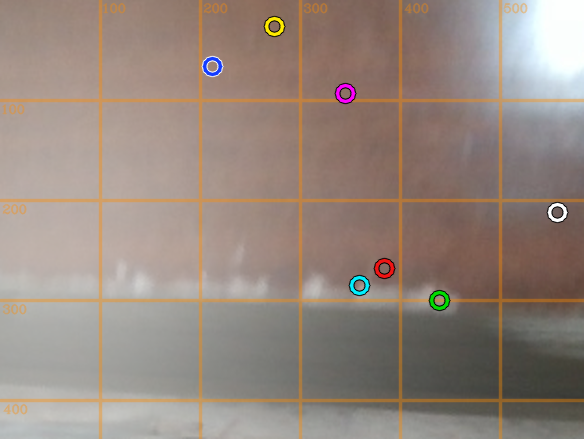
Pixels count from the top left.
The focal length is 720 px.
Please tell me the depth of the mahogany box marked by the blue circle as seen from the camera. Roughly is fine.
approx. 10 centimetres
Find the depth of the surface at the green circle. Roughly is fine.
approx. 9 centimetres
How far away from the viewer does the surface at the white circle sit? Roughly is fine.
approx. 9 centimetres
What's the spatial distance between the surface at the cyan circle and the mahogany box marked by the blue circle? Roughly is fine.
approx. 4 centimetres
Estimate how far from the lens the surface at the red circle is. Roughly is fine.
approx. 10 centimetres
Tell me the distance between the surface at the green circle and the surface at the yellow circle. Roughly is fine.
approx. 4 centimetres
